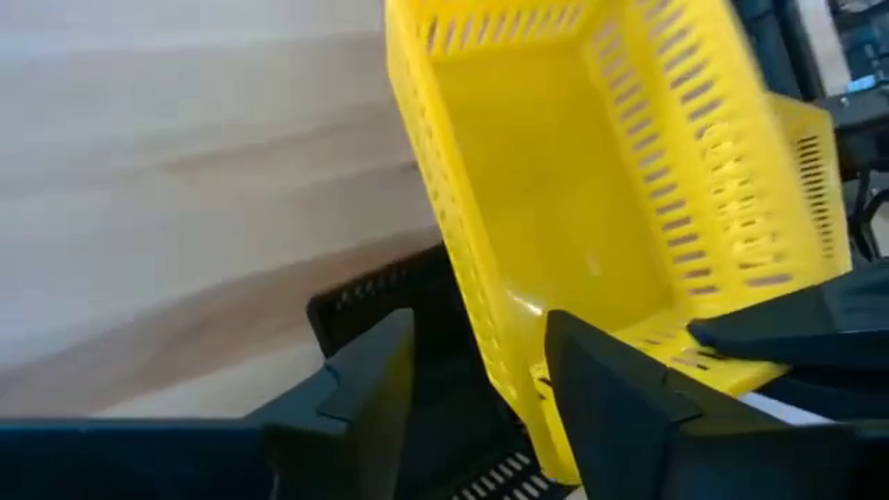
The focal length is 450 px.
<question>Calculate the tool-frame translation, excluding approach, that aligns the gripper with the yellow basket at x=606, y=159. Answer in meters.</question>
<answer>It's 0.076 meters to the right and 0.020 meters up in the gripper's frame.</answer>
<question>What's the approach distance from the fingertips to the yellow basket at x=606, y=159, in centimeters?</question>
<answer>About 15.3 centimeters along the axis.</answer>
